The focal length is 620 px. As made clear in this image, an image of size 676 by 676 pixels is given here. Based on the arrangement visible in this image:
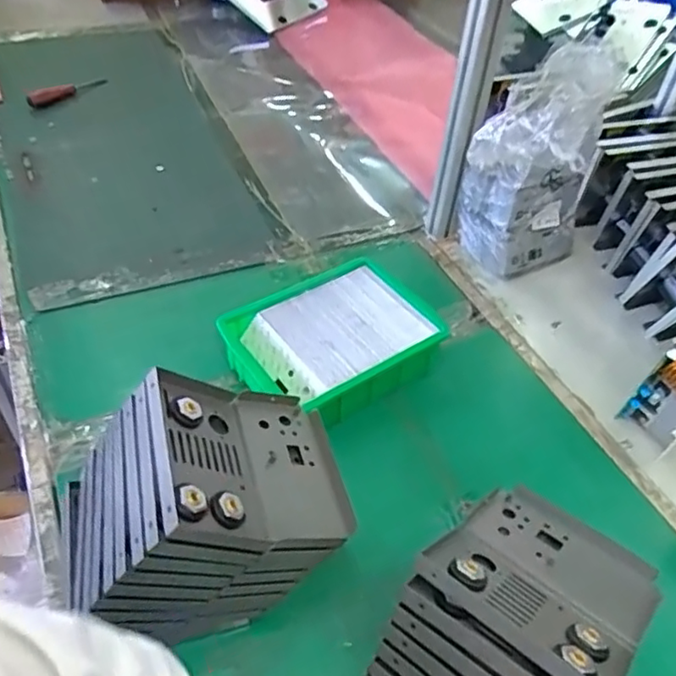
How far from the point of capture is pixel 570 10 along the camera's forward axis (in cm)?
146.5

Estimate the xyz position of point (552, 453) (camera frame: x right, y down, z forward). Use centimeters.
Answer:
(27.0, 14.5, 78.0)

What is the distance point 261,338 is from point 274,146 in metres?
0.669

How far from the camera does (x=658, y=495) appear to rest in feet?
2.363

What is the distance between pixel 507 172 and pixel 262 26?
1.071 metres

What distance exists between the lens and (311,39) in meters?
1.810

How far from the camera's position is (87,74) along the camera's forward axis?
1.484 meters

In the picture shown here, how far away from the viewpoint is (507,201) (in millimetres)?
914

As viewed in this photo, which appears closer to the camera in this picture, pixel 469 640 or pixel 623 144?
pixel 469 640

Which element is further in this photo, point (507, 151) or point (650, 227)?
point (650, 227)

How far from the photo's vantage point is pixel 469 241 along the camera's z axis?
3.285 feet

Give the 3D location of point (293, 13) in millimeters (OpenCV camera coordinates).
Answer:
(-124, -905, 1734)

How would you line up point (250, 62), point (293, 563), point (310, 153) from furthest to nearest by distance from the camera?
point (250, 62) → point (310, 153) → point (293, 563)

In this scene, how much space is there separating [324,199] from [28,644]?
89.3 cm

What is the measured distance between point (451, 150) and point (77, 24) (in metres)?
1.200

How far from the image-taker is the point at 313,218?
1039 mm

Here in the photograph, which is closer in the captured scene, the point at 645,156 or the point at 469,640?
the point at 469,640

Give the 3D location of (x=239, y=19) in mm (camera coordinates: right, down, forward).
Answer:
(-278, -897, 1751)

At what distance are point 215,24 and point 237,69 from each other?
0.136 m

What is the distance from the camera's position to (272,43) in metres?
1.695

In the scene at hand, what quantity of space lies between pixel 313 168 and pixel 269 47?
73.7 cm

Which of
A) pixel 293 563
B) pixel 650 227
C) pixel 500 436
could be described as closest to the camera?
pixel 293 563

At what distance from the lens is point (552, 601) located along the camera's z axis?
0.492m
